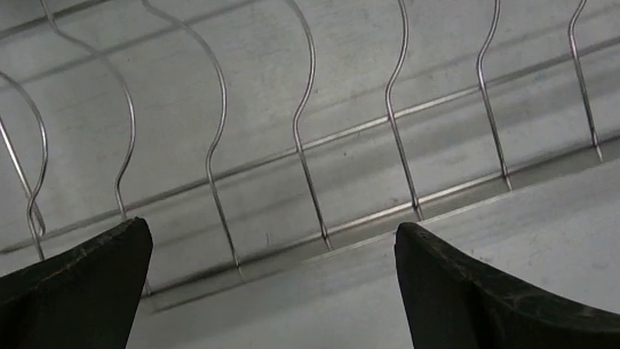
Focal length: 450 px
Prompt: How far am I from the dish rack at (x=280, y=80), measured at the fingertips?
A: 1 in
B: 8 in
C: 4 in
D: 2 in
Response: C

